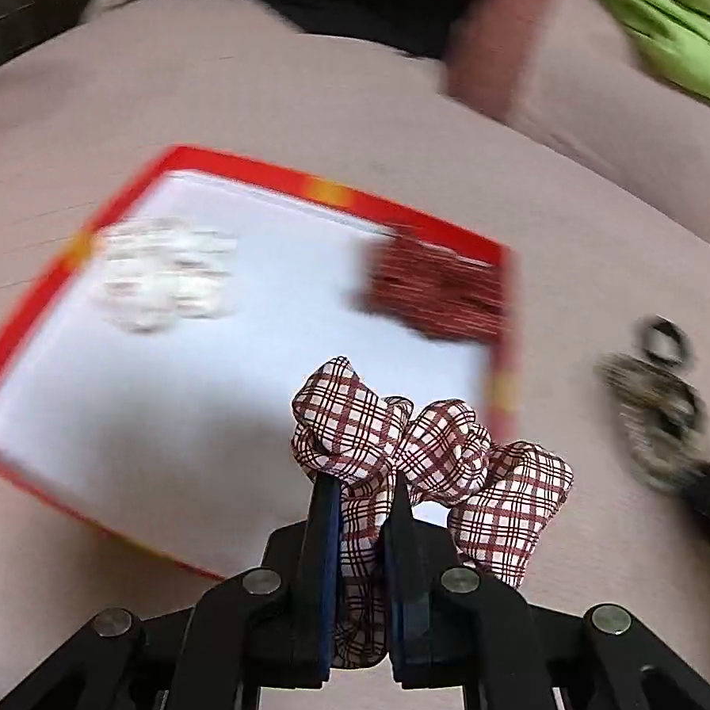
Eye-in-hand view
1. Locate a white scrunchie and estimate the distance from the camera (cm). Answer in JSON.
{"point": [163, 282], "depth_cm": 23.4}
2. Locate a dark red scrunchie and estimate the distance from the camera (cm). Answer in JSON.
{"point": [440, 290], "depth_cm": 28.9}
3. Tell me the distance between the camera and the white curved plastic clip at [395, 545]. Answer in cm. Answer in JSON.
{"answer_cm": null}
4. Locate a red-and-white checked scrunchie with one point. Answer in JSON.
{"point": [433, 444]}
5. At which pixel can you see a red-rimmed white tray, and how far away, in cm? Answer in JSON.
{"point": [286, 377], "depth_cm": 26.1}
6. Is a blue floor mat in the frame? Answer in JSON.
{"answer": false}
